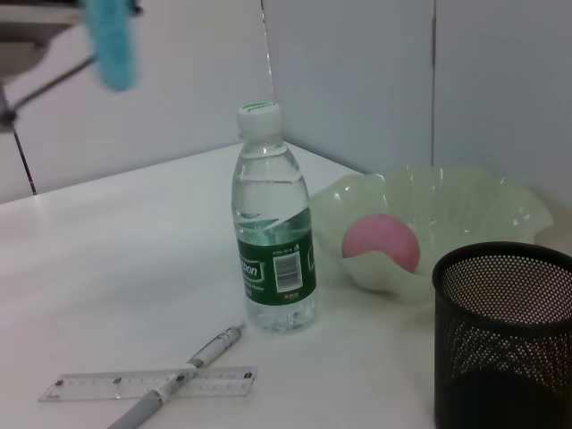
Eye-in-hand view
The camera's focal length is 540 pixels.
What size is the bottle along its longest edge?
a: 0.182 m
b: 0.038 m
c: 0.084 m
d: 0.397 m
Answer: a
Tell me: the green fruit plate or the pink peach, which is nearer the camera?
a: the pink peach
b: the green fruit plate
Answer: a
Tell me how wide the bottle is.
a: 0.123 m
b: 0.057 m
Answer: b
camera to the bottle distance pls
a: 0.116 m
b: 0.740 m
c: 0.399 m
d: 0.215 m
Answer: c
